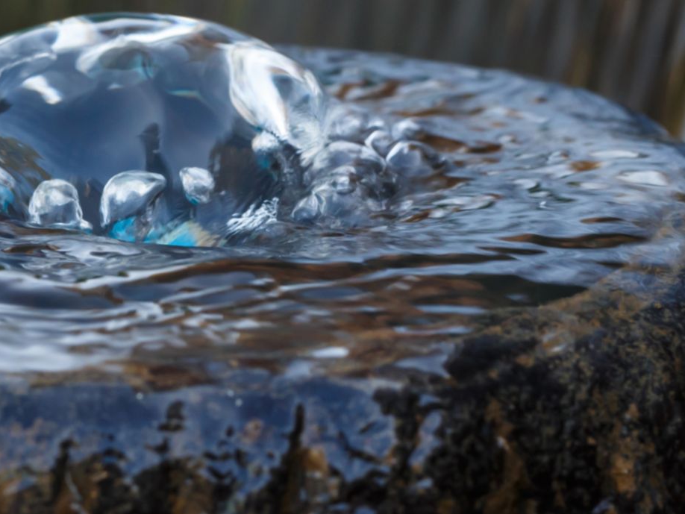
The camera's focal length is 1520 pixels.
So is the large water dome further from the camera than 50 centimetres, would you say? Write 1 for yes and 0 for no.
0
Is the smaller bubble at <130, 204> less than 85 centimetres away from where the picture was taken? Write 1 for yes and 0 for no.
1
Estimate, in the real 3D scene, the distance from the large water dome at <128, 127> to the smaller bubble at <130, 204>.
2.1 centimetres
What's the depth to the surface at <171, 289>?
30.8 centimetres
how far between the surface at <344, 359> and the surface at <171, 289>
4.2 centimetres
